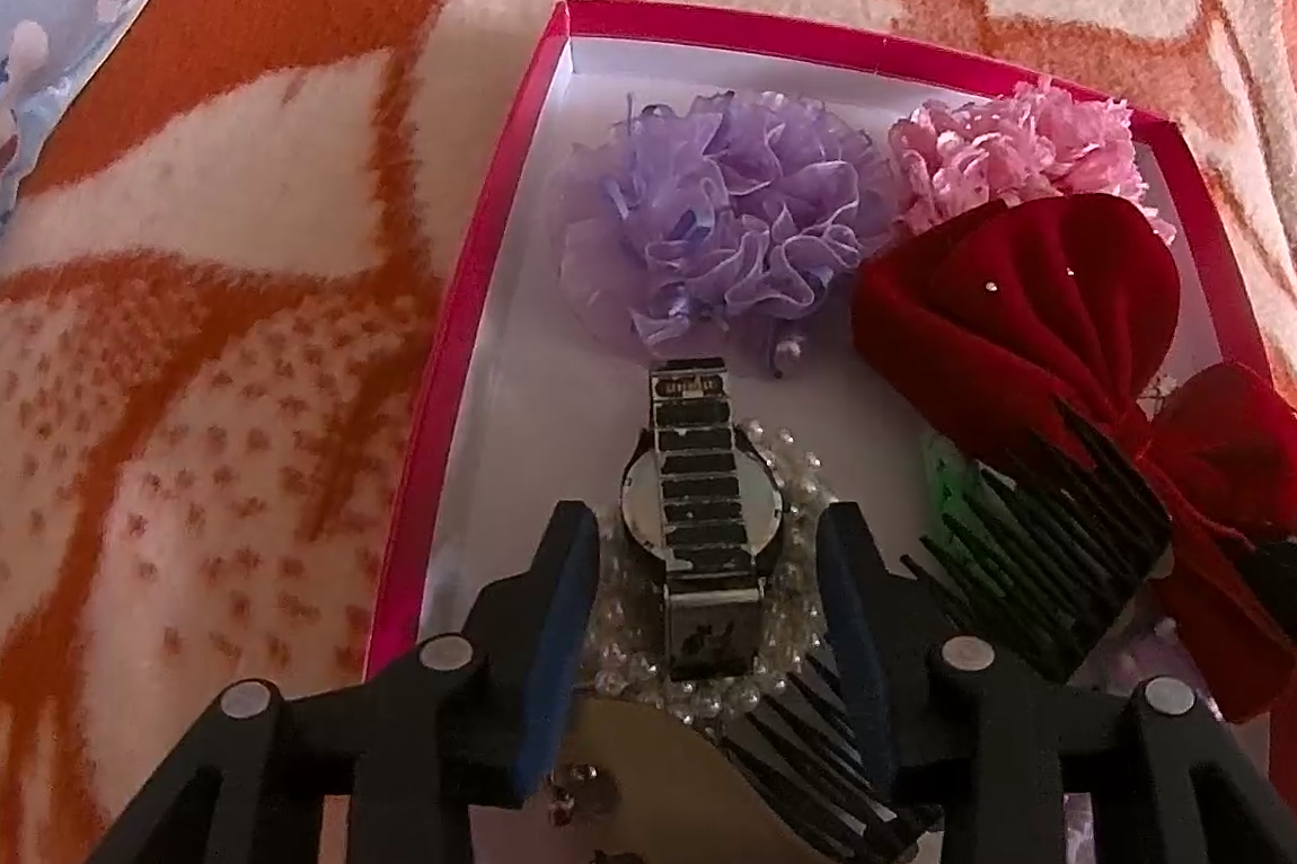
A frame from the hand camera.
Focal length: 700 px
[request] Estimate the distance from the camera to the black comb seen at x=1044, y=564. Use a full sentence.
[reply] Looking through the camera, the black comb seen at x=1044, y=564 is about 117 millimeters away.
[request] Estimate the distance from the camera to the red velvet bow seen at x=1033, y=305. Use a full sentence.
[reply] Looking through the camera, the red velvet bow seen at x=1033, y=305 is about 136 millimeters away.
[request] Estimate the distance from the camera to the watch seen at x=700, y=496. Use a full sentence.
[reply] Looking through the camera, the watch seen at x=700, y=496 is about 122 millimeters away.
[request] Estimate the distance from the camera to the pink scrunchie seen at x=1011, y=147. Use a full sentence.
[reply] Looking through the camera, the pink scrunchie seen at x=1011, y=147 is about 158 millimeters away.
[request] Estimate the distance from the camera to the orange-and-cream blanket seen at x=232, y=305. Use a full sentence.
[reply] Looking through the camera, the orange-and-cream blanket seen at x=232, y=305 is about 155 millimeters away.
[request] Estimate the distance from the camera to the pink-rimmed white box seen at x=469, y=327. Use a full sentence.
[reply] Looking through the camera, the pink-rimmed white box seen at x=469, y=327 is about 141 millimeters away.
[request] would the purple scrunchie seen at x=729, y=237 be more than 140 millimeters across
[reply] Nope
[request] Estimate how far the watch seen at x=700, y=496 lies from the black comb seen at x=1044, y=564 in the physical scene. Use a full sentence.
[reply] The watch seen at x=700, y=496 lies at a distance from the black comb seen at x=1044, y=564 of about 68 millimeters.
